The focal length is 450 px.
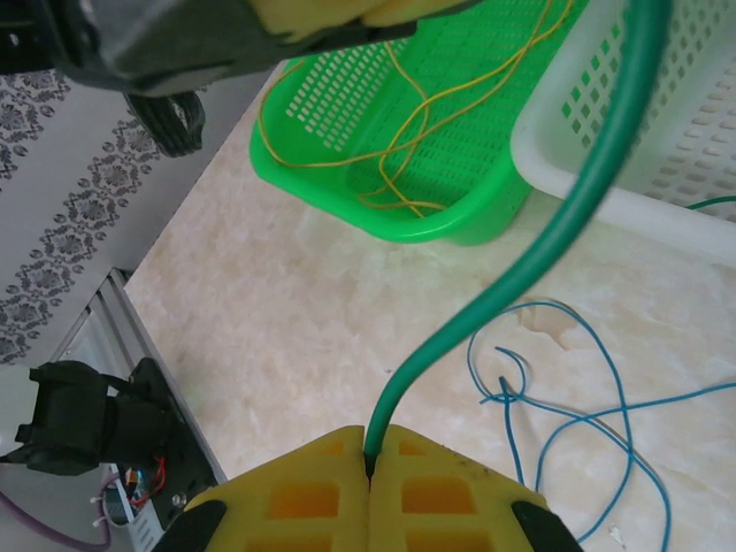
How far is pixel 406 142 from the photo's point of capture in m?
0.430

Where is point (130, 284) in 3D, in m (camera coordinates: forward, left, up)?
(0.639, 0.338, -0.005)

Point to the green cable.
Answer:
(552,242)

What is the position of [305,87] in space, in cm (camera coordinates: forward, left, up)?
(42.1, 5.9, 18.0)

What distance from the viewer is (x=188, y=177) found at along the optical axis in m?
0.690

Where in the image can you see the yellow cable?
[426, 114]

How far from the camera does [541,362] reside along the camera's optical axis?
297 mm

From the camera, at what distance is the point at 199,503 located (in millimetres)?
64

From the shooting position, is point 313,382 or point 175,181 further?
point 175,181

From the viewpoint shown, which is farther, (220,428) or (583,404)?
(220,428)

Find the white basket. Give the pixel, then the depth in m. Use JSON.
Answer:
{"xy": [643, 151], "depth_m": 0.294}

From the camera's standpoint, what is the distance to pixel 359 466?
0.242 ft

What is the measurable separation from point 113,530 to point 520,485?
1.814ft

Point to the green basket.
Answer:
[326,185]

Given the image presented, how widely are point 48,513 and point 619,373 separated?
2.076 ft

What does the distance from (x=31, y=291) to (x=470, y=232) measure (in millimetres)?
631

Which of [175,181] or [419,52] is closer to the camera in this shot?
[419,52]

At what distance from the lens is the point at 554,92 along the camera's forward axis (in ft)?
0.789

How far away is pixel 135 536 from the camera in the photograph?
0.451 metres

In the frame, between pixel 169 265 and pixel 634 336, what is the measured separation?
53.8 centimetres

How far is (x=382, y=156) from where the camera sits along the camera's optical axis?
43.8cm
